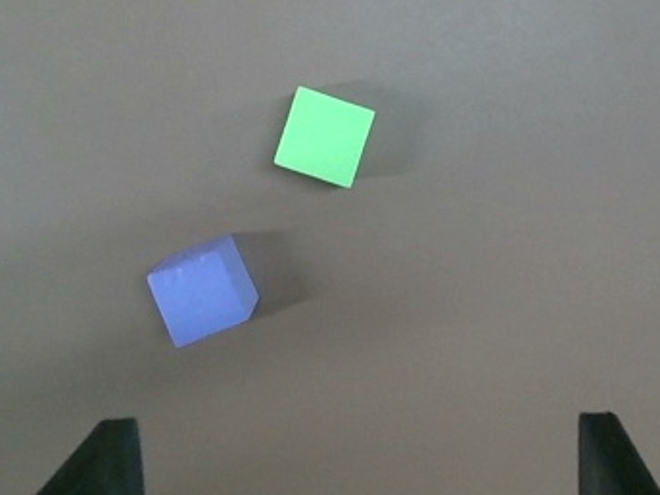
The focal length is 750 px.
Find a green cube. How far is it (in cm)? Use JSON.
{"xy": [323, 141], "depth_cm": 55.2}
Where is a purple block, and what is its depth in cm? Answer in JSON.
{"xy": [204, 290], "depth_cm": 55.2}
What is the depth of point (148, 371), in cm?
62.0
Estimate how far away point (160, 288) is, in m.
0.551
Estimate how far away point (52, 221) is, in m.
0.606
